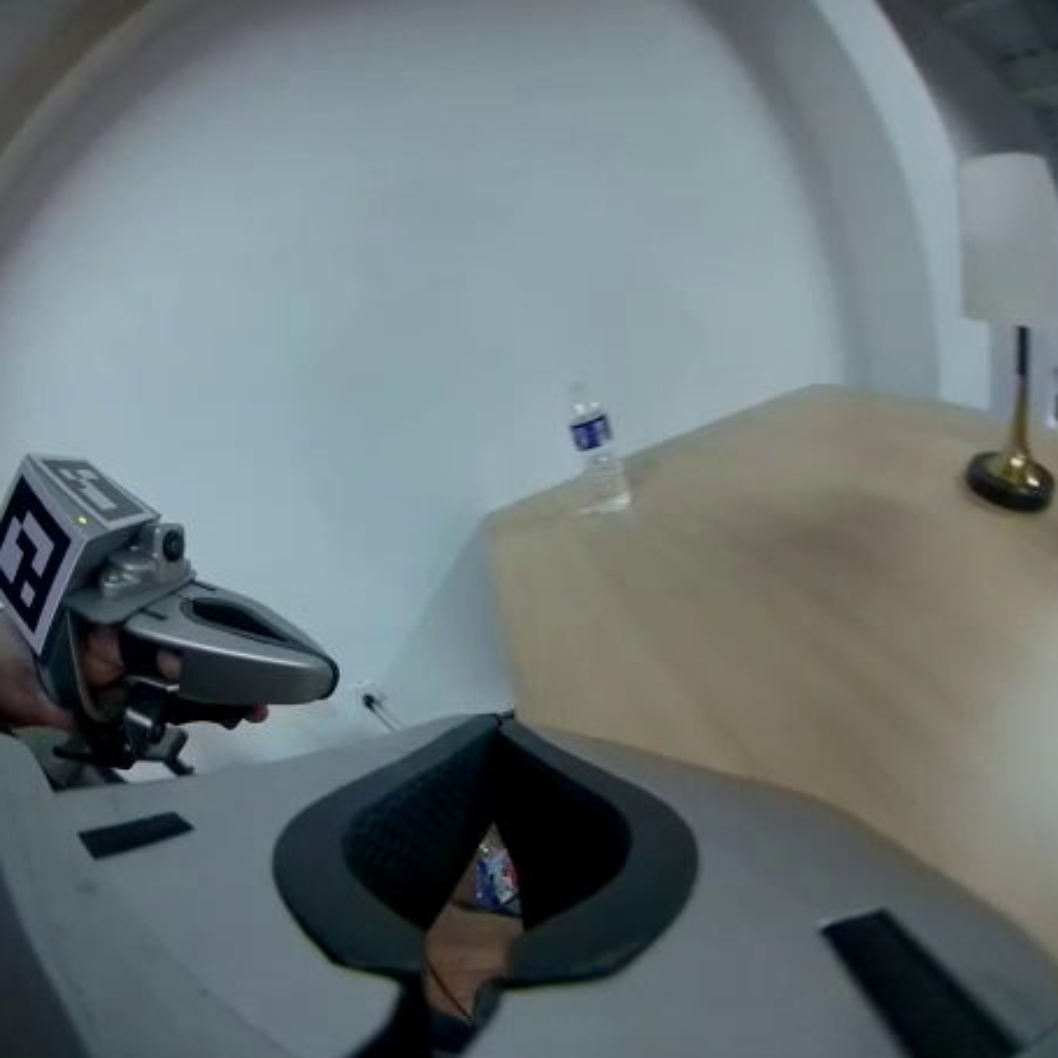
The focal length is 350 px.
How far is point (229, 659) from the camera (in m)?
0.15
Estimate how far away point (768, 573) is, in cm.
31.7
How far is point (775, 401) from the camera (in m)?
0.74
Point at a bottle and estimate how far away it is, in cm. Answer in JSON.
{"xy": [610, 496], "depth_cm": 56.3}
